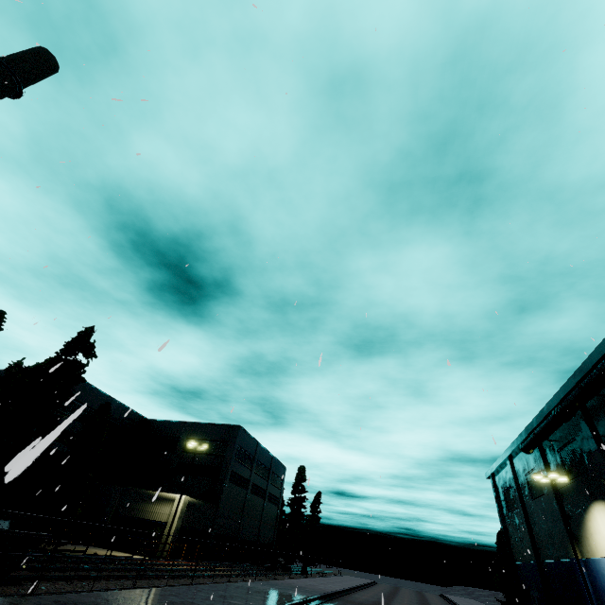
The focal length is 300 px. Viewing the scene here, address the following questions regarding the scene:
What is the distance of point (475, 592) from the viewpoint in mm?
62156

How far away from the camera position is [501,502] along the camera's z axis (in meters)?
44.0

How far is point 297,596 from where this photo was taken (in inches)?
795

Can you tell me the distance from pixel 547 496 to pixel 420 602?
739 inches

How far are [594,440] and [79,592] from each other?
31.9 meters

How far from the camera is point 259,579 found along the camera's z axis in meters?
26.5

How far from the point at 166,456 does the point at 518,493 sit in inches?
1821

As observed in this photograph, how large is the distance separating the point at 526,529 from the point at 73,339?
5092 cm

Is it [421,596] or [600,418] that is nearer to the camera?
[600,418]

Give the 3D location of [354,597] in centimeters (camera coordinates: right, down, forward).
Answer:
(482, 2715, 2780)

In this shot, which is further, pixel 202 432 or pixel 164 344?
pixel 202 432

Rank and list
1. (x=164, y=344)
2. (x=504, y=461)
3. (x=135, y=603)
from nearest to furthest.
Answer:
(x=164, y=344) → (x=135, y=603) → (x=504, y=461)

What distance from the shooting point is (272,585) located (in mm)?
23391

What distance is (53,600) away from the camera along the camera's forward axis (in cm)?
970

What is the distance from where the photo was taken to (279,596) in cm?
1848

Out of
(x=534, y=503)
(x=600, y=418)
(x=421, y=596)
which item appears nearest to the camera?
(x=600, y=418)

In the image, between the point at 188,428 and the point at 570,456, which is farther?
the point at 188,428

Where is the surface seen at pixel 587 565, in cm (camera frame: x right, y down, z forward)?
(2320, 2143, 2462)

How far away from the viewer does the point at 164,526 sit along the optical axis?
1201 inches

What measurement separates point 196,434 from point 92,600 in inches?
1436

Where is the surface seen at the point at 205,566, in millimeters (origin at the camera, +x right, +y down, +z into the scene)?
(-8889, 24238, 27750)

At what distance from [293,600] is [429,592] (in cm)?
5886

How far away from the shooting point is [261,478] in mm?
50594
